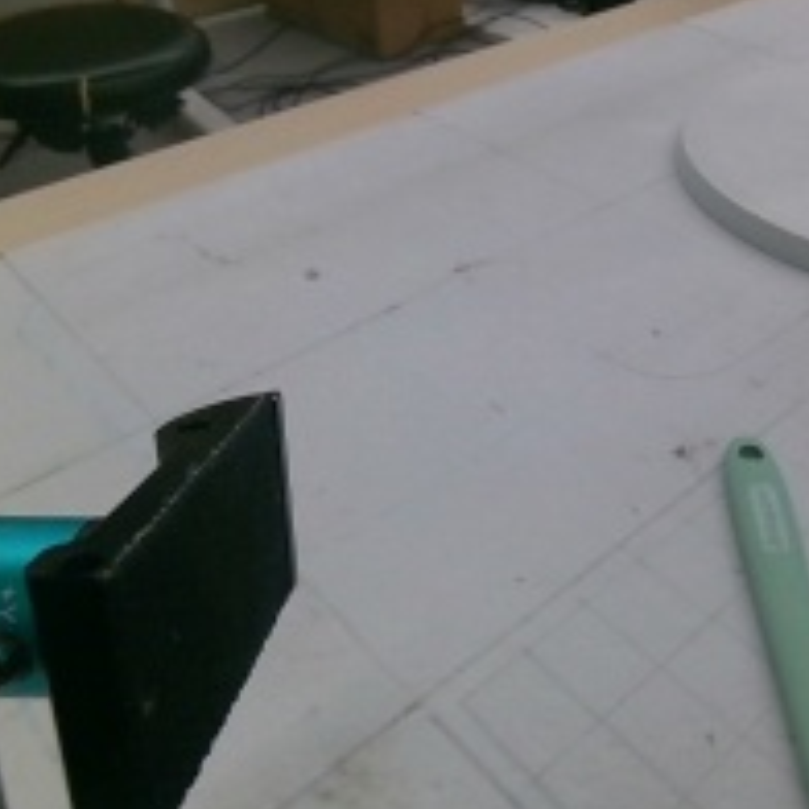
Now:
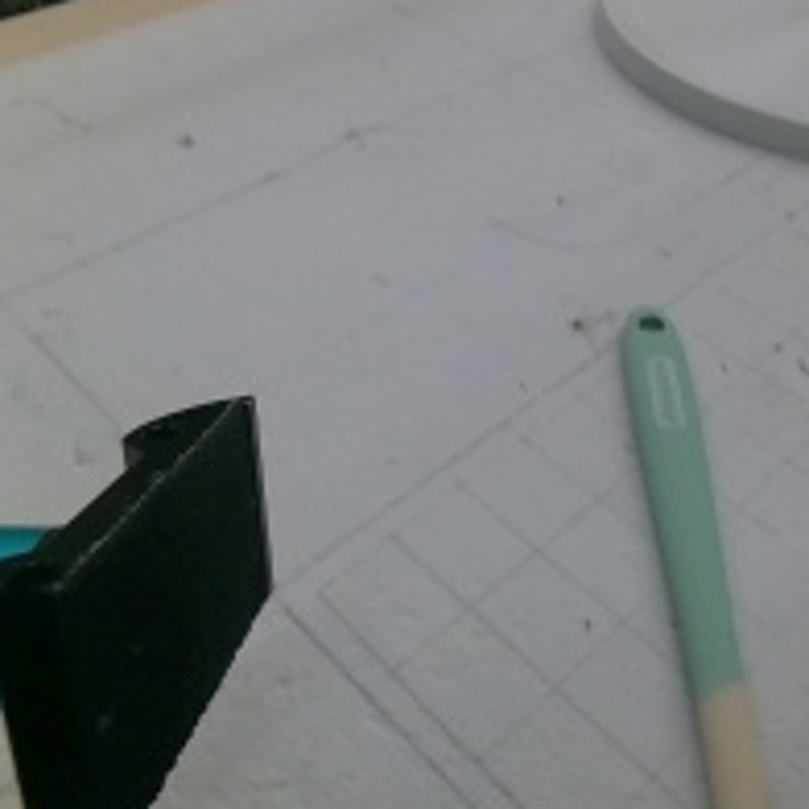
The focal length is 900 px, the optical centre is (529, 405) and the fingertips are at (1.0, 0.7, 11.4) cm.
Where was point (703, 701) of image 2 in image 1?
out of view
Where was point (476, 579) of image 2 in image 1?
[605, 693]
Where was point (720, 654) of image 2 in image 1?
out of view
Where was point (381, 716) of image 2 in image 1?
out of view
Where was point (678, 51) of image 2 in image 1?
[756, 190]
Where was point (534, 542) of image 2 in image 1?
[656, 658]
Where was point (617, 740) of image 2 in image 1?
out of view
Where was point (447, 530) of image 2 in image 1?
[575, 645]
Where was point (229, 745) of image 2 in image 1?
out of view
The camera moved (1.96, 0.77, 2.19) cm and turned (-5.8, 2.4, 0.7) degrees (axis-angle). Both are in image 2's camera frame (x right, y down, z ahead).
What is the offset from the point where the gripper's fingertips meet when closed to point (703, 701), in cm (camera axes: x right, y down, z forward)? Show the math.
Match in image 1: out of view, so can't triangulate
Estimated depth ≈ 16.3 cm
Right of the camera = (x − centre x) × depth ÷ focal length = (703 − 529) × 16.3 ÷ 900 = 3.2 cm
Down from the camera = (y − centre y) × depth ÷ focal length = (701 − 405) × 16.3 ÷ 900 = 5.4 cm
Offset = (right, down, depth) − fingertips = (3.2, 5.4, 16.3) − (1.0, 0.7, 11.4) = (2.2, 4.7, 4.9) cm
Is that point where the fingertips would close? no
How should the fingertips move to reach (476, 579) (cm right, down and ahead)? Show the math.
Match in image 1: (605, 693)
Lens distortion: small
Corrected for the turn = (605, 693) rotated by (5.8, -2.4, -0.7) degrees = (568, 594)
Shift in x = 568 − 476 = 92 px
Pixels from centre = 568 − 529 = 39 px
Depth = (focal length × move right − pixels from centre × move ahead) ÷ shift = (900 × 1.96 − 39 × 2.19) ÷ 92 = (1764 − 85.41) ÷ 92 = 1678.59 ÷ 92 = 18.2 cm
Right of the camera = (x − centre x) × depth ÷ focal length = (476 − 529) × 18.2 ÷ 900 = -1.1 cm
Down from the camera = (y − centre y) × depth ÷ focal length = (579 − 405) × 18.2 ÷ 900 = 3.5 cm
Offset = (right, down, depth) − fingertips = (-1.1, 3.5, 18.2) − (1.0, 0.7, 11.4) = (-2.1, 2.8, 6.8) cm
Is that point where the fingertips would close? no
